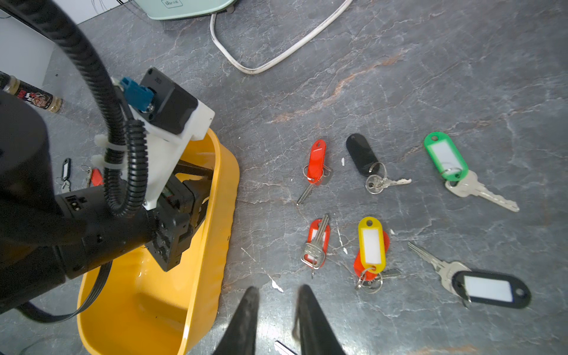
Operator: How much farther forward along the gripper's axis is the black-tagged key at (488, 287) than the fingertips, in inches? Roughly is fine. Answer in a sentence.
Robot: In the pointing direction, the distance still to close between the jaws and the black-tagged key at (488, 287) is 2 inches.
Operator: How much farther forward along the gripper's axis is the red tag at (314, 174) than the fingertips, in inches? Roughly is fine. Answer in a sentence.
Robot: In the pointing direction, the distance still to close between the jaws and the red tag at (314, 174) is 5 inches.
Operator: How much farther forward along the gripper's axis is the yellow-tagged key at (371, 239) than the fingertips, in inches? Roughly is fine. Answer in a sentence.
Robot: In the pointing direction, the distance still to close between the jaws and the yellow-tagged key at (371, 239) is 3 inches.
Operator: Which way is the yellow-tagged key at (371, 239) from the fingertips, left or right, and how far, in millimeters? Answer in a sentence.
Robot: The lateral shift required before the jaws line up with the yellow-tagged key at (371, 239) is 90 millimeters to the right.
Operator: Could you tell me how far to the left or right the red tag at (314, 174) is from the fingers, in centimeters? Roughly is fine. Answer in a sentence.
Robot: The sideways correction needed to align the end effector with the red tag at (314, 174) is 4 centimeters to the right.
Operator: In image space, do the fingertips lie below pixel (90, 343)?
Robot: No.
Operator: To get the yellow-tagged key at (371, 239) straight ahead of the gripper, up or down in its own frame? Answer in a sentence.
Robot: For pointing at the yellow-tagged key at (371, 239), the required vertical shift in gripper coordinates is down.
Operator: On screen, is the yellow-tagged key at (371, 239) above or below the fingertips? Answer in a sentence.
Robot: In the picture, the yellow-tagged key at (371, 239) is above the fingertips.
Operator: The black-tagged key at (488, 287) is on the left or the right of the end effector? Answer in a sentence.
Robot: The black-tagged key at (488, 287) lies to the gripper's right.
